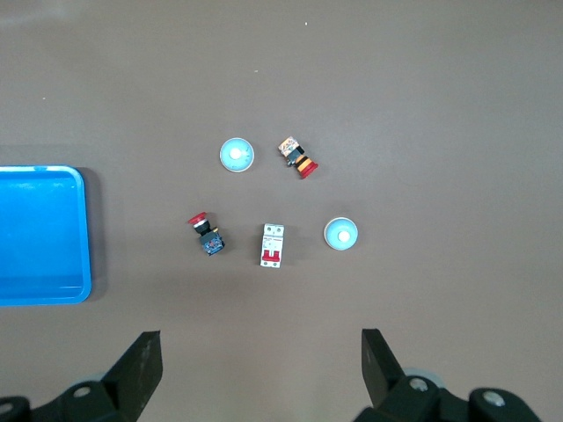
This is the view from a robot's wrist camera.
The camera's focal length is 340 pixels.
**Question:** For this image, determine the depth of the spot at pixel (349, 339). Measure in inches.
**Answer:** 27.0 inches

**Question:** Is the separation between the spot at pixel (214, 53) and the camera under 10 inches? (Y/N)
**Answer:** N

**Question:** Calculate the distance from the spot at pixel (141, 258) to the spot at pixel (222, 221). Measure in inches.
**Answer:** 7.0 inches

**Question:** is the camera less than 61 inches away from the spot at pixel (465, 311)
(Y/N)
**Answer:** Y

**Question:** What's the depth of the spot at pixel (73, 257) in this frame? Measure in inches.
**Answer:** 26.1 inches

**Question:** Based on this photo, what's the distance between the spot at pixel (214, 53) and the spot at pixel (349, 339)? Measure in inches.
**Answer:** 24.3 inches

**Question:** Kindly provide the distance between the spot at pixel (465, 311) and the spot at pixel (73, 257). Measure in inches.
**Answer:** 31.1 inches

